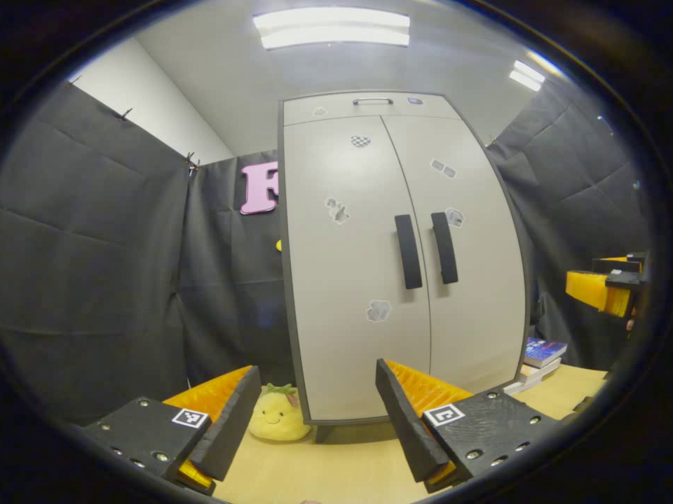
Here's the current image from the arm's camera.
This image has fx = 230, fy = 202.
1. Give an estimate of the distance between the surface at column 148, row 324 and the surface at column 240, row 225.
27.9 inches
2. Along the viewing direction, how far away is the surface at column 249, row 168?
45.7 inches
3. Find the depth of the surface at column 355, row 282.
16.6 inches
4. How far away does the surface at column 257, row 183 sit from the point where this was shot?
45.0 inches
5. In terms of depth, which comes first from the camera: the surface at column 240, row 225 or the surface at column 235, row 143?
the surface at column 240, row 225
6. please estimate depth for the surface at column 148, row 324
25.1 inches
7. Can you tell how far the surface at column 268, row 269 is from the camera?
40.0 inches
